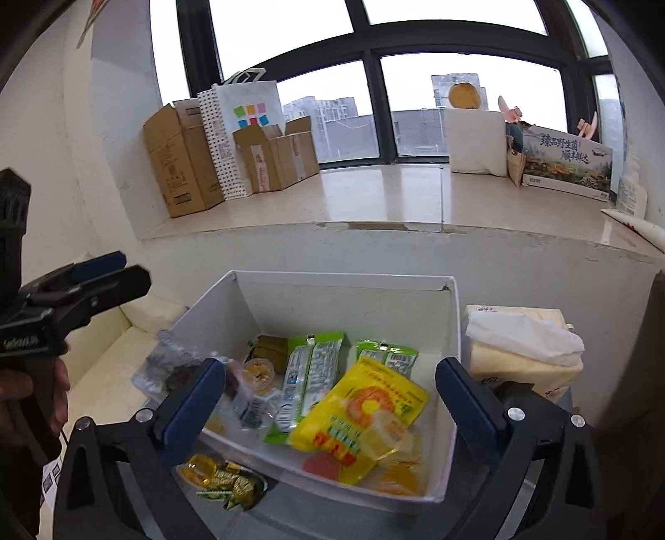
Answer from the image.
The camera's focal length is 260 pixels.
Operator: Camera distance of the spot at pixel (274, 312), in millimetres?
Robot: I'd estimate 355 millimetres.
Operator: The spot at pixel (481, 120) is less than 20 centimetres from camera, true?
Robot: no
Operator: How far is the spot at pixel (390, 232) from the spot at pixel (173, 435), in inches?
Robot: It comes to 13.8 inches.
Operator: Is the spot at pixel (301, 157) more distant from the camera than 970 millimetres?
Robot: no
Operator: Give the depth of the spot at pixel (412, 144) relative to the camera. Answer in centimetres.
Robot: Maybe 74.7 centimetres.
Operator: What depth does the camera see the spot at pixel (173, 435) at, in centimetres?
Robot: I'd estimate 6.1 centimetres.
